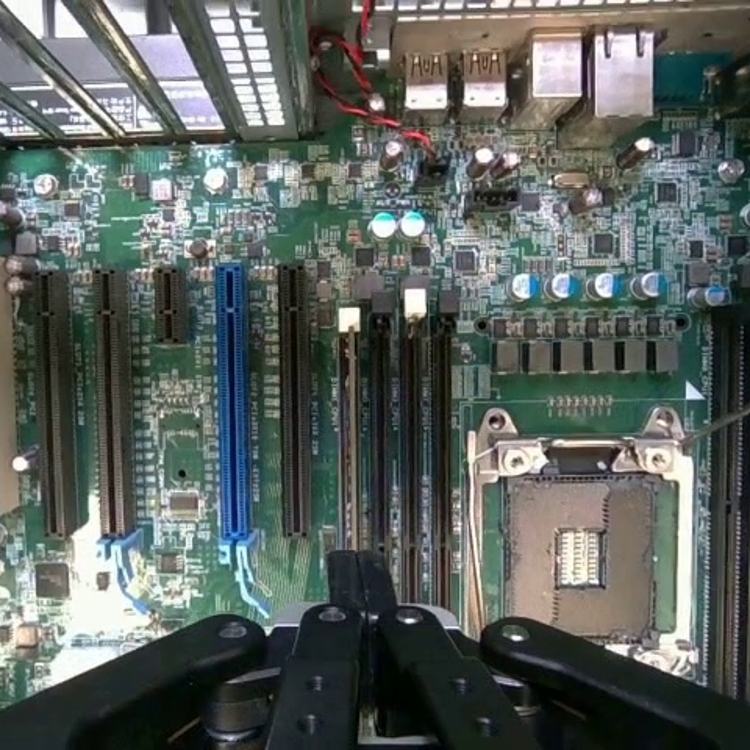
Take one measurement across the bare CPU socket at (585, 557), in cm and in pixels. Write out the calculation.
True size: about 4.9 cm
Edges: (508, 557), (652, 557)
Size in pixels = 652 - 508 = 144 px
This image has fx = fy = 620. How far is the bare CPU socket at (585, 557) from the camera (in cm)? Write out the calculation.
Depth = focal length * true size / size in pixels = 620 * 4.9 / 144 = 21.1 cm
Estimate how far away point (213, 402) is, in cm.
21.1
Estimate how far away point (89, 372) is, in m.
0.212
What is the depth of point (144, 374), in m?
0.211
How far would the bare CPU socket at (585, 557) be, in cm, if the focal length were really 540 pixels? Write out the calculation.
Depth = focal length * true size / size in pixels = 540 * 4.9 / 144 = 18.4 cm
